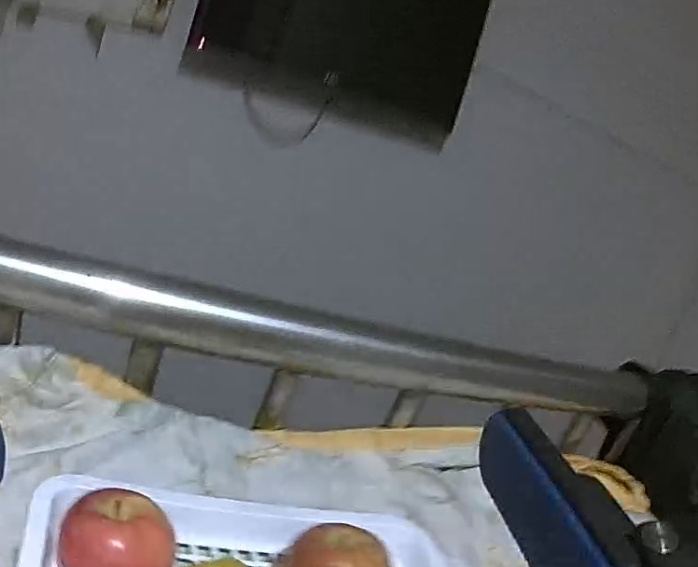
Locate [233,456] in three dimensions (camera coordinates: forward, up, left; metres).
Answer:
(0.484, -0.154, 0.097)

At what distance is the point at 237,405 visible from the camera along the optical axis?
5.713 feet

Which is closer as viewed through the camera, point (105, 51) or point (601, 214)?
point (105, 51)

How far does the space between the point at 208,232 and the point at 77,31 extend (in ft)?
2.180

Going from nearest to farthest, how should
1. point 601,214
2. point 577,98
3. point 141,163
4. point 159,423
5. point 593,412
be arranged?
point 159,423, point 593,412, point 141,163, point 577,98, point 601,214

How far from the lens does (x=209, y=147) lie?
147.6 cm

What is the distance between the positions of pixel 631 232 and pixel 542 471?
2166 millimetres

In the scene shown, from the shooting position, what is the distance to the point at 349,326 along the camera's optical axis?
55.9 cm

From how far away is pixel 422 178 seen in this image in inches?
65.84

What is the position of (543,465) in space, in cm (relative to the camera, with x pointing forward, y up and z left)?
(9.5, -3.2, -3.6)

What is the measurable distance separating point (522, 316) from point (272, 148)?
3.439ft

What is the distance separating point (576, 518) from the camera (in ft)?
0.268

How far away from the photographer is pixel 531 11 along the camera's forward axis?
1567 millimetres

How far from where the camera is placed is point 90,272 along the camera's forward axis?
18.15 inches

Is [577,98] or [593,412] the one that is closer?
[593,412]

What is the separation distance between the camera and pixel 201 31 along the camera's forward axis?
4.185 ft

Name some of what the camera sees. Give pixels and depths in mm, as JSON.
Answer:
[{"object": "dark screen", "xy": [333, 14], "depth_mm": 1348}, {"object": "steel bed rail", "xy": [156, 298], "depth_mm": 480}]

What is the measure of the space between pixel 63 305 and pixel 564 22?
1.715 metres
